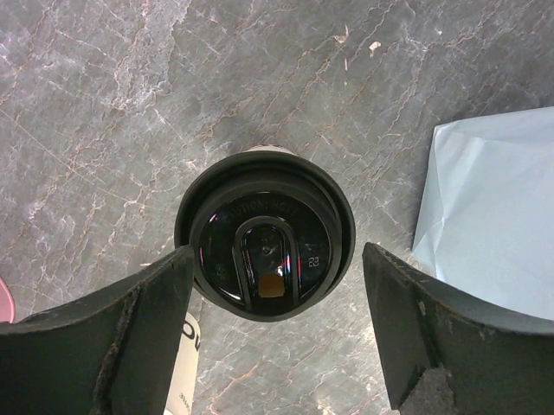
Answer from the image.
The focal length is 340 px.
Is the spot at pixel (295, 286) nearer to the point the photo was taken from than the spot at pixel (80, 230)? Reply YES or NO.
YES.
I'm trying to tell which is farther from the camera, the spot at pixel (195, 39) or the spot at pixel (467, 326). Use a full sentence.
Of the spot at pixel (195, 39) and the spot at pixel (467, 326), the more remote from the camera is the spot at pixel (195, 39).
Along the viewing direction, how far away is the spot at pixel (72, 271)? Use a full sentence.
The spot at pixel (72, 271) lies at roughly 29.6 cm from the camera.
The spot at pixel (233, 367) is how far from the camera? Use a full sentence.
Along the camera's viewing axis, the spot at pixel (233, 367) is 33.7 cm out.
Along the viewing direction, how far away is the spot at pixel (142, 320)? Use a full sentence.
The range from the camera to the spot at pixel (142, 320) is 9.3 cm.
